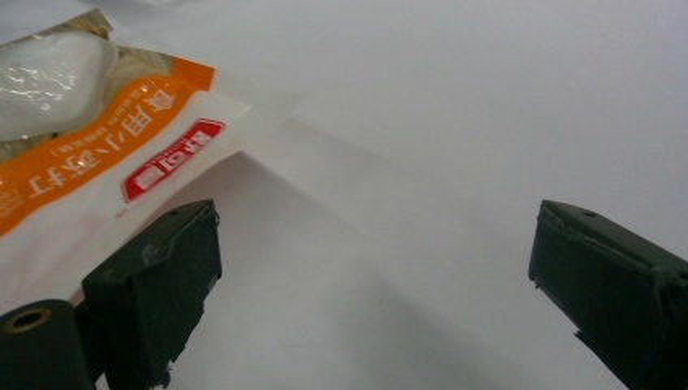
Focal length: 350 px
Is the spot at pixel (77, 43) more than 28 cm from where the picture was taken?
A) No
B) Yes
A
How much distance lies between the spot at pixel (584, 112) and the spot at pixel (227, 301), point to point?
A) 41.3 cm
B) 20.5 cm
B
Find the distance between the spot at pixel (301, 244) and the camera.
A) 31.9 cm
B) 46.0 cm
C) 22.1 cm
D) 15.4 cm
D
Depth to the spot at pixel (301, 327), please.
A) 13.4 cm
B) 7.4 cm
A
I'm wondering how far the spot at pixel (614, 65) is from the spot at pixel (77, 43).
A) 46.7 cm
B) 31.2 cm
B
Depth ordering question: the spot at pixel (227, 301) in front of the spot at pixel (593, 215) relative to the camera?
A) No
B) Yes
A
From this vantage point, how far off is the spot at pixel (584, 112)?
A) 19.1 cm
B) 84.9 cm
C) 40.2 cm
A
How far does the spot at pixel (614, 65) lie from the point of view of this shot?
A) 10.3 cm
B) 21.2 cm
B
